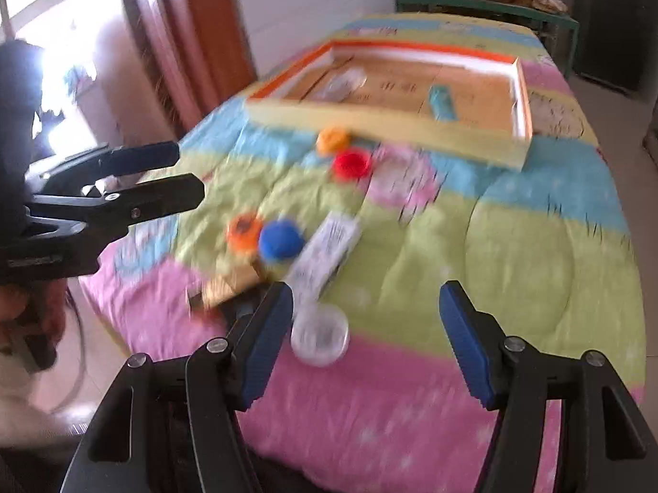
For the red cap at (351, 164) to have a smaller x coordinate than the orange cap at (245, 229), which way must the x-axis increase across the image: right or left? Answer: left
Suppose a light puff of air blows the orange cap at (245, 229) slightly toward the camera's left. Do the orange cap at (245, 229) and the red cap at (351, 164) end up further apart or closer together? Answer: further apart
